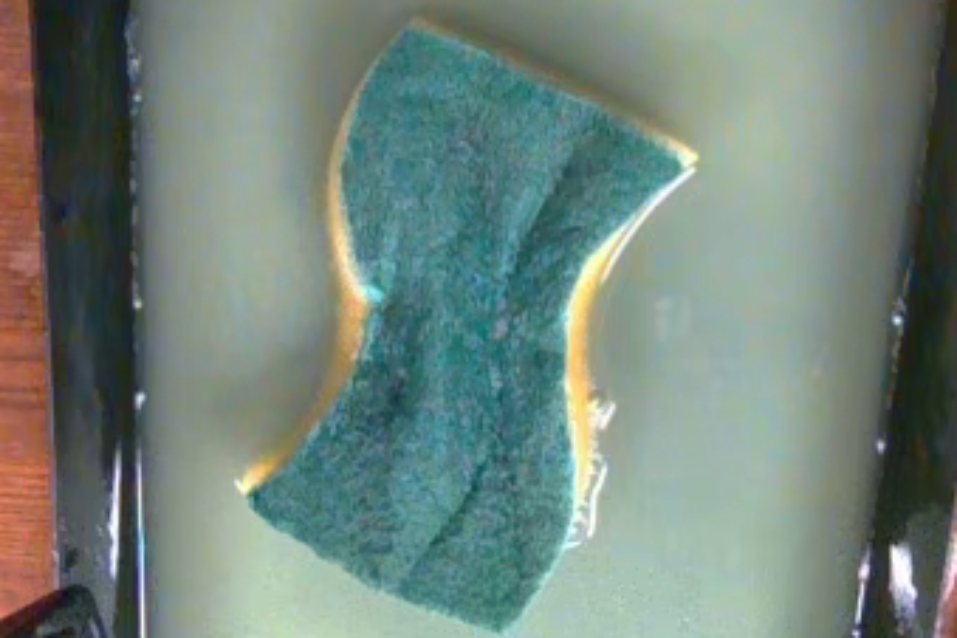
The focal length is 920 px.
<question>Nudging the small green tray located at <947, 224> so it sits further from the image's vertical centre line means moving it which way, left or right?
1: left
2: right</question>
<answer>2</answer>
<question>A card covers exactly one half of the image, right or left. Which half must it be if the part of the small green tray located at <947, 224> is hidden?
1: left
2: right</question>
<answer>2</answer>
